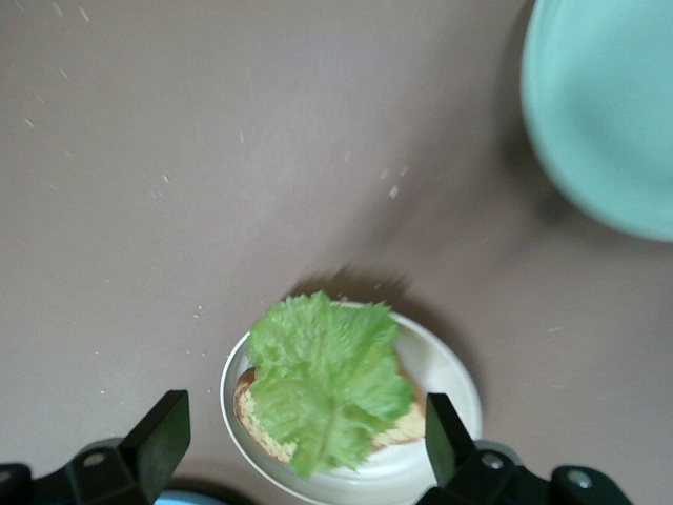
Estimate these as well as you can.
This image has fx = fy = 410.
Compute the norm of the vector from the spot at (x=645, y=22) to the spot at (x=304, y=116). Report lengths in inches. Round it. roughly 8 in
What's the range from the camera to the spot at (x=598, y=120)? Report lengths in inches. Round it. roughly 9 in
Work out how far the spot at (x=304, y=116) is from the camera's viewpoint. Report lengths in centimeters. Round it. roughly 27 cm
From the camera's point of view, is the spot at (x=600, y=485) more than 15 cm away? no
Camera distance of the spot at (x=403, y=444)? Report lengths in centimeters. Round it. roughly 33 cm
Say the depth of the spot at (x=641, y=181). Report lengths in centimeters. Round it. roughly 23 cm
